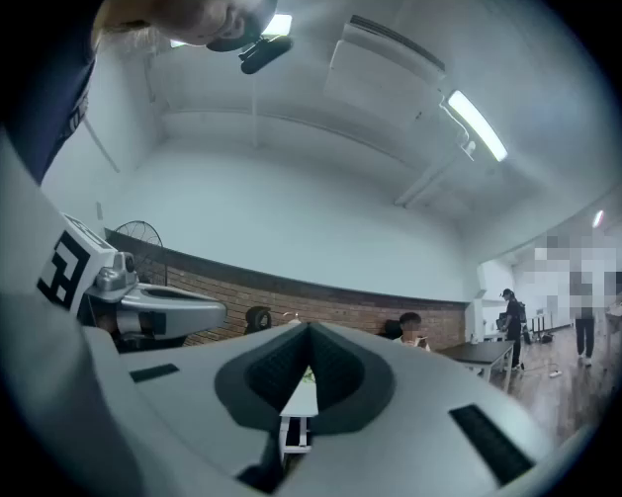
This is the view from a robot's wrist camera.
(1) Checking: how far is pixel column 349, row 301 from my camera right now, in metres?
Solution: Depth: 1.472 metres.
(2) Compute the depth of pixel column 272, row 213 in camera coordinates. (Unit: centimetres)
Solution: 146.9 centimetres from the camera.
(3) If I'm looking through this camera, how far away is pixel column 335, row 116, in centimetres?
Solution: 144.4 centimetres from the camera.
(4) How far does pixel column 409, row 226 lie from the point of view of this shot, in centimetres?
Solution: About 192.5 centimetres from the camera.
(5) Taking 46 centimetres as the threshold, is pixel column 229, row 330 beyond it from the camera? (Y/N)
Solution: Y
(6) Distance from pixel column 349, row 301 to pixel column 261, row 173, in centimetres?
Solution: Roughly 176.9 centimetres in a straight line.
